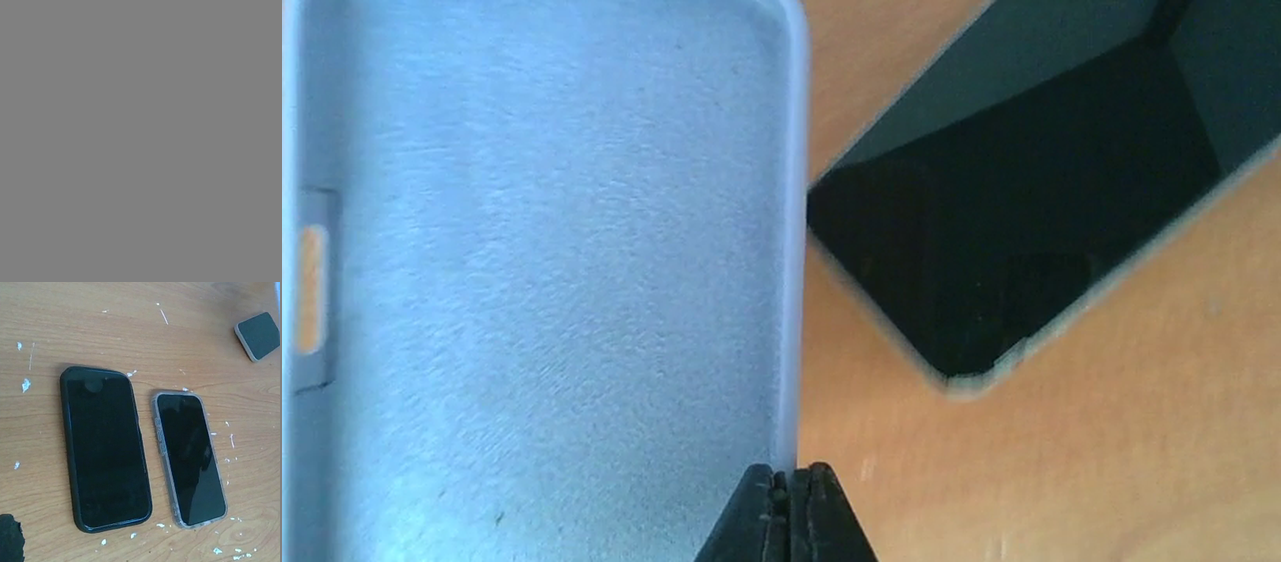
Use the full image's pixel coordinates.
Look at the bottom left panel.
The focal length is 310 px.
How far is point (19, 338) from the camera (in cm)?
27.9
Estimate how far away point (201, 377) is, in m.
0.421
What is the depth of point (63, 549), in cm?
24.5
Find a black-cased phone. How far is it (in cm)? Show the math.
Position in the image: (106, 447)
Edges: (96, 368), (115, 528)
Size in the image = sqrt((115 - 96)^2 + (528 - 368)^2) = 161 px
Physical size: about 15.2 cm
Distance = focal length * physical size / size in the image = 310 * 15.2 / 161 = 29.3 cm
